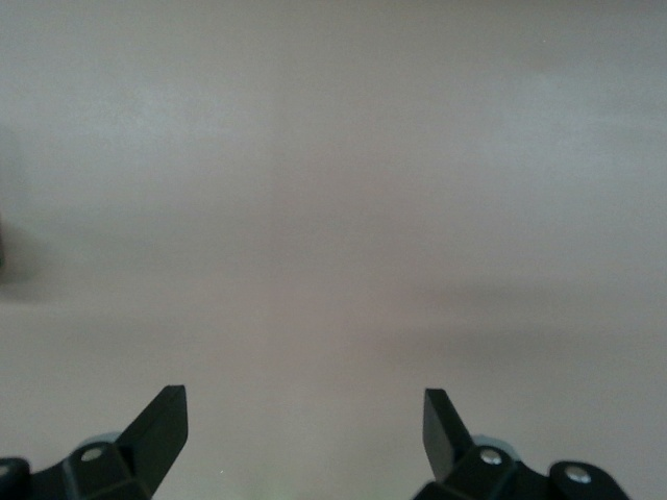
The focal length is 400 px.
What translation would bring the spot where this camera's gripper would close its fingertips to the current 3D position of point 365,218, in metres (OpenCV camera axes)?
(0.051, -0.106, 0.401)

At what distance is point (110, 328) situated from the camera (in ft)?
1.92

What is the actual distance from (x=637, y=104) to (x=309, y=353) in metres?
0.58

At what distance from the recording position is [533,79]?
0.54 metres

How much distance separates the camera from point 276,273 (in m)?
0.58

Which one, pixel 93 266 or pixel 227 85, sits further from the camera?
pixel 93 266

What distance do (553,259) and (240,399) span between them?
50.7 centimetres

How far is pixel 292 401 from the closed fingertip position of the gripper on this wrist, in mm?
479

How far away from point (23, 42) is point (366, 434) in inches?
28.40

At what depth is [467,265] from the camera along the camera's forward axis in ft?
1.90

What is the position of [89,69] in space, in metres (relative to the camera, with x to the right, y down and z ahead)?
(-0.325, -0.240, 0.525)

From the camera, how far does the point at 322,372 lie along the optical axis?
1.974ft

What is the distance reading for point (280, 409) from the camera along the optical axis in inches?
24.05

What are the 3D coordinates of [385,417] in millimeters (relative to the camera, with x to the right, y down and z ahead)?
(75, 254, 616)

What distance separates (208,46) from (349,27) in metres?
0.18

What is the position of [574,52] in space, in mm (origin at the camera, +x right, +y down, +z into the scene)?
(319, -267, 534)

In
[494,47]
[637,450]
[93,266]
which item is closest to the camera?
[494,47]

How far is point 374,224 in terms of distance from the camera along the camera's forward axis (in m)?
0.57

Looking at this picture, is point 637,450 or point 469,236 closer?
point 469,236

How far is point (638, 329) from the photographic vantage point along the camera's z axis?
601mm

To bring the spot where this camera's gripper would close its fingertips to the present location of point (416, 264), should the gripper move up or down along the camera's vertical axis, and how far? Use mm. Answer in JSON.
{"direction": "up", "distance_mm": 42}

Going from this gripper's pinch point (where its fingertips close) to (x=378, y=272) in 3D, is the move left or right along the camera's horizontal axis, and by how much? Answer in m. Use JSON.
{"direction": "right", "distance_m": 0.072}

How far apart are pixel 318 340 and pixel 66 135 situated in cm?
44.6

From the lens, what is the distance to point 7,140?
537 millimetres

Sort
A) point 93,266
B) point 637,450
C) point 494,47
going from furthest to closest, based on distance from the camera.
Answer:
point 637,450 → point 93,266 → point 494,47

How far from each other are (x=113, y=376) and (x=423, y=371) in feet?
1.52

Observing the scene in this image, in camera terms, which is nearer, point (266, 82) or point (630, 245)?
point (266, 82)
